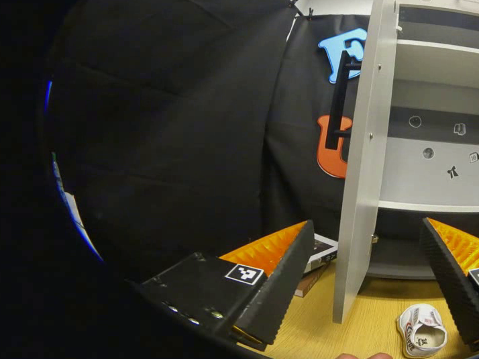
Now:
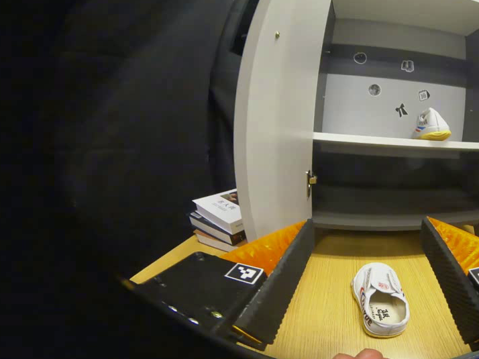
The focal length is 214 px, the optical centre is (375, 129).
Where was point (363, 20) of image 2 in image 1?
[418, 81]
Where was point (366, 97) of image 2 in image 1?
[420, 161]
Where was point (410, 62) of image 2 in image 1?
[462, 125]
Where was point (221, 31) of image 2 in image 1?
[273, 79]
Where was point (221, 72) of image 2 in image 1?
[275, 122]
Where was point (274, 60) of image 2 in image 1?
[365, 157]
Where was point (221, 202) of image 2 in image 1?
hidden
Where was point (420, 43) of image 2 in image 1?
[472, 104]
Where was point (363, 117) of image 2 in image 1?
[418, 178]
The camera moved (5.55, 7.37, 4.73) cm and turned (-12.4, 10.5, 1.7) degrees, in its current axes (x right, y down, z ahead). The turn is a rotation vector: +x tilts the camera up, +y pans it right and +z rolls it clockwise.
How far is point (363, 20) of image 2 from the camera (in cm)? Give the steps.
Same point in image 1: (418, 81)
Lens distortion: too large to triangulate
Depth by eye ≈ 65.4 cm
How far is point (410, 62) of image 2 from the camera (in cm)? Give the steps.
Same point in image 1: (462, 125)
Lens distortion: too large to triangulate
Depth by eye ≈ 69.4 cm
